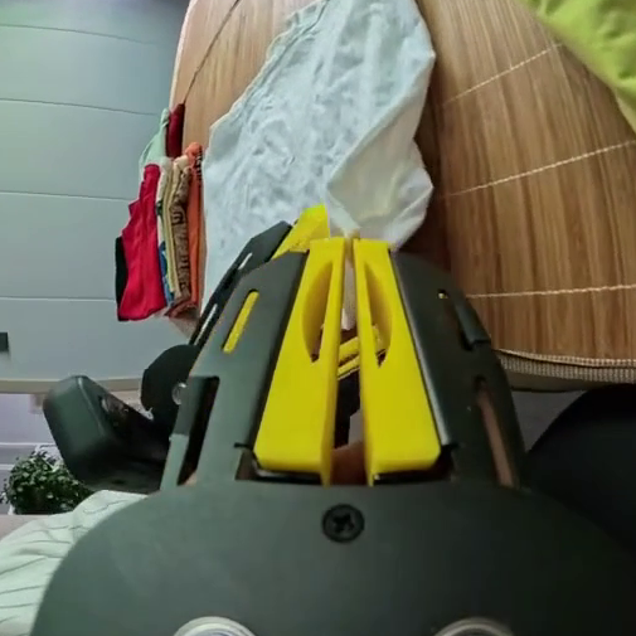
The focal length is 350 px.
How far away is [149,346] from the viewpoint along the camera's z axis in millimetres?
1816

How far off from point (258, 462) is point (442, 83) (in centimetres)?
25.8

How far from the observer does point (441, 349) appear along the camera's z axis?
78mm

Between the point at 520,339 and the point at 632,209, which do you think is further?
the point at 520,339

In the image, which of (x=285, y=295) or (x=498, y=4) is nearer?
(x=285, y=295)

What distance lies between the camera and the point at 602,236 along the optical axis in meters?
0.132

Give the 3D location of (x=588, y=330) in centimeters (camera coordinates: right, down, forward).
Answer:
(13.4, 1.2, 14.4)

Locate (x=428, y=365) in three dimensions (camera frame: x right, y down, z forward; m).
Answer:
(0.024, 0.011, 0.076)

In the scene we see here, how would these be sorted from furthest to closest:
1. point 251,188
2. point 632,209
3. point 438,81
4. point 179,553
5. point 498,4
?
point 251,188 > point 438,81 > point 498,4 > point 632,209 > point 179,553

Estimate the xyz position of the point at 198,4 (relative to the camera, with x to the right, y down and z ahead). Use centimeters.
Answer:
(-54.7, -126.4, 104.2)

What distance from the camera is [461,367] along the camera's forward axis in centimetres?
7.5

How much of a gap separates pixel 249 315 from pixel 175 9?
107.85 inches

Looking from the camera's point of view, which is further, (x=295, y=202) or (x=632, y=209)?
(x=295, y=202)

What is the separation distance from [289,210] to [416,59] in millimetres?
218

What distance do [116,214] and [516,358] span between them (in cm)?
201.7

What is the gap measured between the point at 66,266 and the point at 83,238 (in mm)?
173

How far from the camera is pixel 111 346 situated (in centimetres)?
171.0

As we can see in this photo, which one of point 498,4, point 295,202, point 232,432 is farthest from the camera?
point 295,202

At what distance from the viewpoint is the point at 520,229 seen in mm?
173

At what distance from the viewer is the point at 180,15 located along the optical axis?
1.696m

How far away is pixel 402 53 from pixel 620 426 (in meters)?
0.290

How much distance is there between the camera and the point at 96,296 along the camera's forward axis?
1.663 metres

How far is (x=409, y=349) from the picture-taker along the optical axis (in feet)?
0.262
